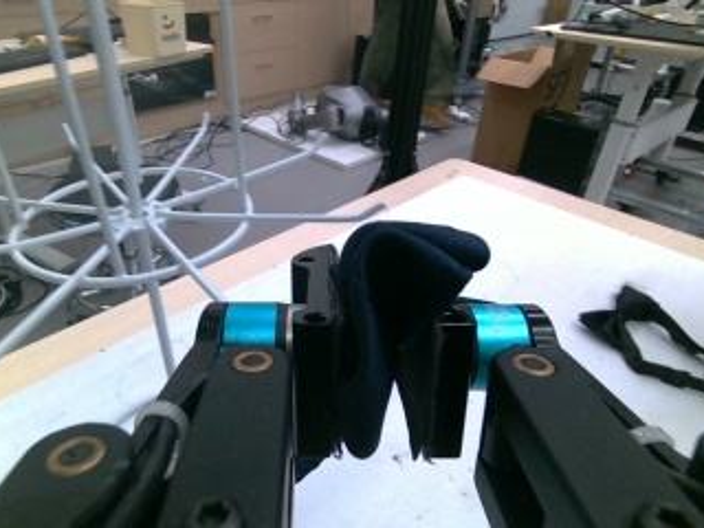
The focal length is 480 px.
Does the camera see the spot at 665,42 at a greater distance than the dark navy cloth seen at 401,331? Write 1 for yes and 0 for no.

1

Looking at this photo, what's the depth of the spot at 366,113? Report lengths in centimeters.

About 250 centimetres.

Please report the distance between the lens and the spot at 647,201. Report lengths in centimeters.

About 227 centimetres.

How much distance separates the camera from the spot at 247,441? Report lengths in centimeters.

About 6 centimetres.

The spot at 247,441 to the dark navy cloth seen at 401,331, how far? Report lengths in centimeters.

About 4 centimetres.

